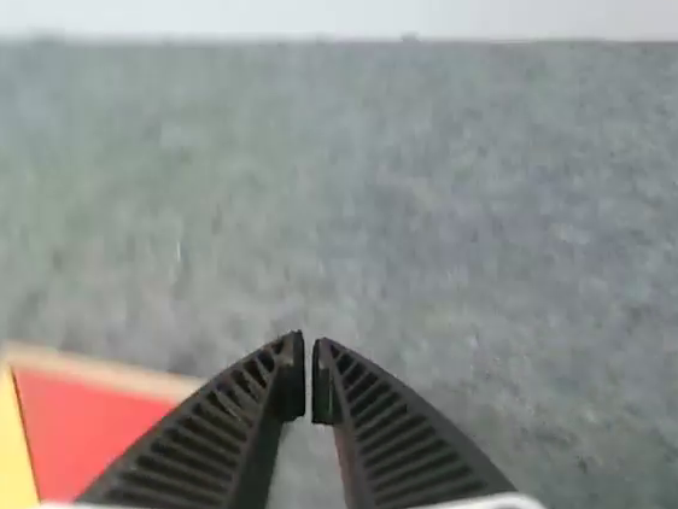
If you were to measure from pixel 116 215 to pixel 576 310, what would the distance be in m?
0.214

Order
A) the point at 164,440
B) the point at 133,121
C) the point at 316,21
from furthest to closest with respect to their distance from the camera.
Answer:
the point at 316,21, the point at 133,121, the point at 164,440

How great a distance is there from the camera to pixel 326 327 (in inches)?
8.86

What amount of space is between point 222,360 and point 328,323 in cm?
4.5

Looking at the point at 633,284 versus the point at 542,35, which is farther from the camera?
the point at 542,35

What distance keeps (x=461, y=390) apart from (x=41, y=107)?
29.2 centimetres

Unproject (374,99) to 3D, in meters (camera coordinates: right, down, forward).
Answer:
(0.021, -0.090, 0.316)

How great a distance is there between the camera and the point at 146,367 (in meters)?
0.215

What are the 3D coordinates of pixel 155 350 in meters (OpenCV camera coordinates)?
(-0.074, 0.038, 0.220)

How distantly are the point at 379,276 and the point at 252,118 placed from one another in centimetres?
13.1

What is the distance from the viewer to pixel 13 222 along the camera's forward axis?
27.0 centimetres

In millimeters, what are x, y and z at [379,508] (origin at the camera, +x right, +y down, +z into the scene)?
(6, 37, 81)

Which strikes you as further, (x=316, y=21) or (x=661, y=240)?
(x=316, y=21)

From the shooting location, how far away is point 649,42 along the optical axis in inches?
13.14

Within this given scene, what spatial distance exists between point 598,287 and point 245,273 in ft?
0.493

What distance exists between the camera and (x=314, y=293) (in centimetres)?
23.5

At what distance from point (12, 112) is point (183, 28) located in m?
0.124

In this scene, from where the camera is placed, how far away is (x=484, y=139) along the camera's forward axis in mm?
291

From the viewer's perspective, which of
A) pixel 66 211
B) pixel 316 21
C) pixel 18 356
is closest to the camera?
pixel 18 356

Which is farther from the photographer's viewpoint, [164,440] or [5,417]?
[5,417]

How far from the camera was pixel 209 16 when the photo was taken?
364mm

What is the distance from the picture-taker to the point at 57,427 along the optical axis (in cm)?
19.5

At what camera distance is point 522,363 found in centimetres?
21.3
